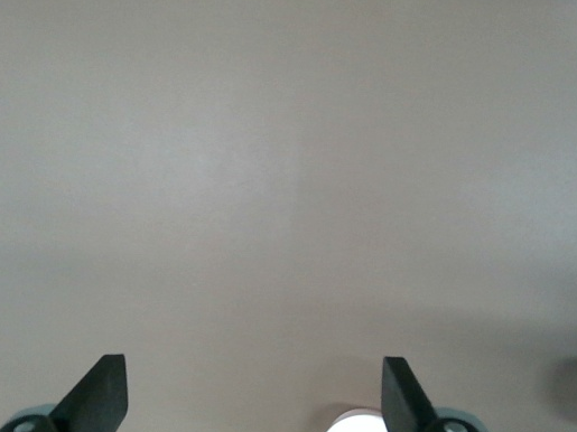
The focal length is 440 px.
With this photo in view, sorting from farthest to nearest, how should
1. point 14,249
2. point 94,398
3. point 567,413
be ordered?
1. point 14,249
2. point 567,413
3. point 94,398

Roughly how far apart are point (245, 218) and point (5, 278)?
1.260 feet

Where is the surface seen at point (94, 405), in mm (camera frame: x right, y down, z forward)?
(-56, 55, 124)

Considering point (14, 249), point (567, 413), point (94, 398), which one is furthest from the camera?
point (14, 249)

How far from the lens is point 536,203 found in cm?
54.9

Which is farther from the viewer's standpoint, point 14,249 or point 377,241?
point 14,249

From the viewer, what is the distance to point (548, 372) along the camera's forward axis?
55.2 cm

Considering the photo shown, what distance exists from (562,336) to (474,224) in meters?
0.18

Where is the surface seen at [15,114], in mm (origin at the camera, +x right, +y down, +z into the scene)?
(-408, -151, 636)

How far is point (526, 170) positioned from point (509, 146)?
37 millimetres

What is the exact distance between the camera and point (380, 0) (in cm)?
56.8

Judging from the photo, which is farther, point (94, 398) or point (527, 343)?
point (527, 343)

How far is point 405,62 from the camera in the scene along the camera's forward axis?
1.855 feet

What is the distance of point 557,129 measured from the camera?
1.786ft

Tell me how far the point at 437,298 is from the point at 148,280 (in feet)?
1.30

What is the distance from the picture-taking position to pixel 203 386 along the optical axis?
609 millimetres

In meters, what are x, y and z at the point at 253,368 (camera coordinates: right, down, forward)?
(-0.048, 0.212, 0.600)

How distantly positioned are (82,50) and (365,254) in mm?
497

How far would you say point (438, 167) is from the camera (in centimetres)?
56.3

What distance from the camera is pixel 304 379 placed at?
0.59 metres

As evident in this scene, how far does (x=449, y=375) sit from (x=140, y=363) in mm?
428

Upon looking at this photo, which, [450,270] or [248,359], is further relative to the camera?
[248,359]

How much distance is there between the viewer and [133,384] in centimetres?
62.2
